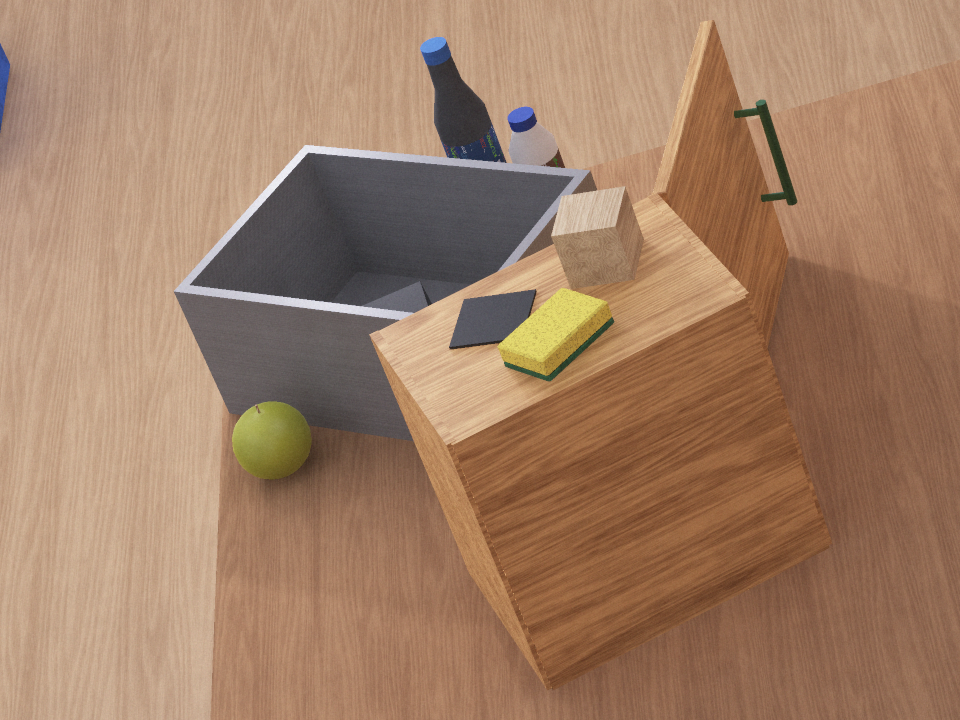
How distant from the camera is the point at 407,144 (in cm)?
517.6

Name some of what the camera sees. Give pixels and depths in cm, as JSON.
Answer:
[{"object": "block", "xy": [597, 237], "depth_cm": 301.6}]

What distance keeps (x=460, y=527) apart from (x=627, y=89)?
2050 millimetres

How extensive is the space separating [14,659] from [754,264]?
4.846ft

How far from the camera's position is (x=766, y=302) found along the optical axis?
3.421 m

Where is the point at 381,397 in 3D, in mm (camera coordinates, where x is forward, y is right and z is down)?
(3454, -102, 39)

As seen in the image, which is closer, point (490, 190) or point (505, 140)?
point (490, 190)

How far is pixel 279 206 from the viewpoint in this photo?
3632mm

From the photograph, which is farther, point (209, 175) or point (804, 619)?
point (209, 175)

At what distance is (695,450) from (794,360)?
1.260 feet

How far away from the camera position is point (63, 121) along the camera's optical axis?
5577 millimetres

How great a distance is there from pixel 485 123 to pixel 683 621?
0.780m

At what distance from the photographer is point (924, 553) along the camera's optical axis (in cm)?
308.8

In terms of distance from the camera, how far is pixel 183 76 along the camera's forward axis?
5.570 meters

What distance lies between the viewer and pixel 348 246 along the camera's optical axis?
3.735 metres

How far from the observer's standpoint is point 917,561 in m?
3.082

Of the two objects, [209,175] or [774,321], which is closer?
[774,321]

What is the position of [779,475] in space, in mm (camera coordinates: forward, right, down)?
(3074, 276, 106)
